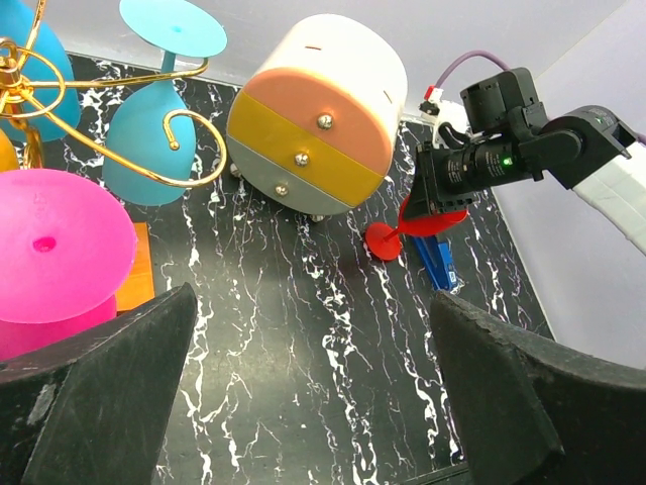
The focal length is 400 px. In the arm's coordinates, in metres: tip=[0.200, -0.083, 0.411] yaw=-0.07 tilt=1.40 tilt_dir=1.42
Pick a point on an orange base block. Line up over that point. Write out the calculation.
Orange base block: at (135, 292)
Going straight down, the gripper lands at: (167, 409)
Error right in the picture ~ -0.064 m
Error up in the picture ~ 0.129 m
Picture right, in the arm's axes = (cos(yaw), sin(yaw)) = (cos(-0.07), sin(-0.07)) = (0.998, -0.070)
Picture up, in the arm's axes = (-sin(yaw), cos(yaw)) = (0.070, 0.998)
Move = error right * picture right + error up * picture up = -0.064 * (0.998, -0.070) + 0.129 * (0.070, 0.998) = (-0.055, 0.133) m
Target = tip + move = (0.200, -0.083) + (-0.055, 0.133) = (0.145, 0.050) m
Length of the move = sqrt((-0.055)**2 + 0.133**2) = 0.144 m
Lined up already (within 0.02 m)? 0.144 >= 0.02, so no
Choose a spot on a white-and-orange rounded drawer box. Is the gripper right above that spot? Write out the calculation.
White-and-orange rounded drawer box: at (315, 118)
Going straight down, the gripper lands at: (167, 409)
Error right in the picture ~ 0.093 m
Error up in the picture ~ 0.329 m
Picture right, in the arm's axes = (cos(yaw), sin(yaw)) = (cos(-0.07), sin(-0.07)) = (0.998, -0.070)
Picture up, in the arm's axes = (-sin(yaw), cos(yaw)) = (0.070, 0.998)
Move = error right * picture right + error up * picture up = 0.093 * (0.998, -0.070) + 0.329 * (0.070, 0.998) = (0.116, 0.322) m
Target = tip + move = (0.200, -0.083) + (0.116, 0.322) = (0.316, 0.239) m
Length of the move = sqrt(0.116**2 + 0.322**2) = 0.342 m
Lined up (within 0.02 m)? 0.342 >= 0.02, so no
